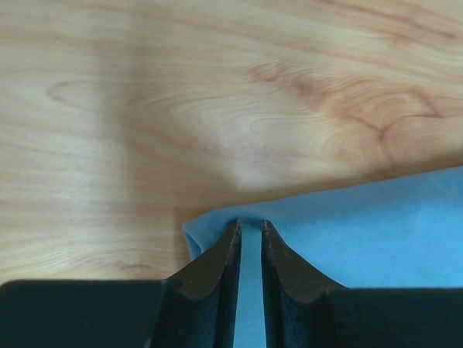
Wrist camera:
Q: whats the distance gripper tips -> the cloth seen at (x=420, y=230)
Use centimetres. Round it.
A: Something like 12 cm.
